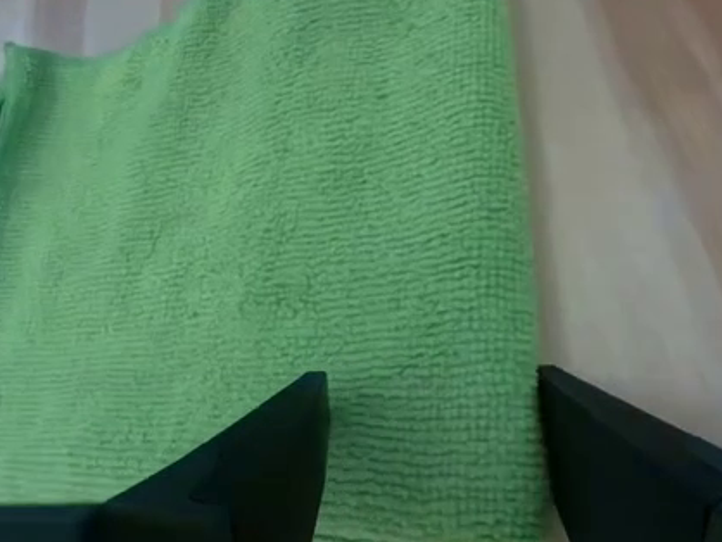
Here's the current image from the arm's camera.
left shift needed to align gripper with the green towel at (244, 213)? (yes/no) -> yes
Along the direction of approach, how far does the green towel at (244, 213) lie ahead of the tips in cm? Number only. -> 5.0
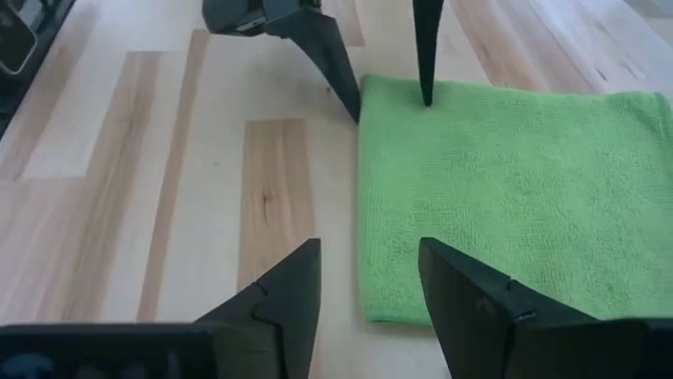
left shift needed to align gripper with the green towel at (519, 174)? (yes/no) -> no
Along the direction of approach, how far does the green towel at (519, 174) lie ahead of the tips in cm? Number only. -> 9.6
